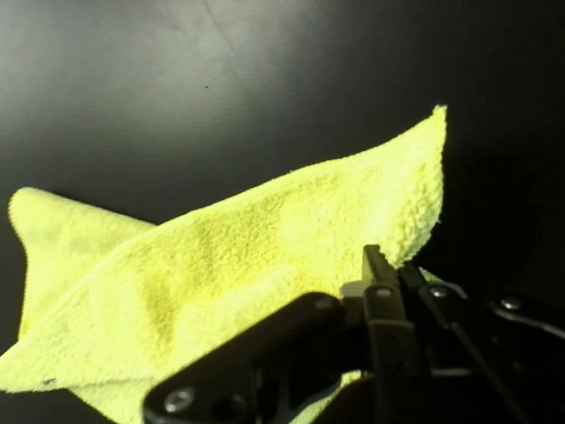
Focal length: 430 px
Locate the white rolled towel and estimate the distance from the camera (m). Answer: I can't answer that: there isn't a white rolled towel in the photo.
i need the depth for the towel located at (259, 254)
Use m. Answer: It's 0.219m away.
